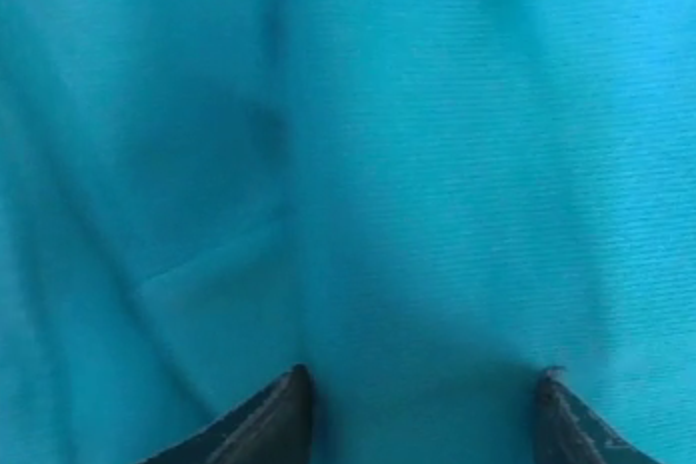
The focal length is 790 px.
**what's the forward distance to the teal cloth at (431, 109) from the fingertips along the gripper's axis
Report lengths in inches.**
around 1 inch

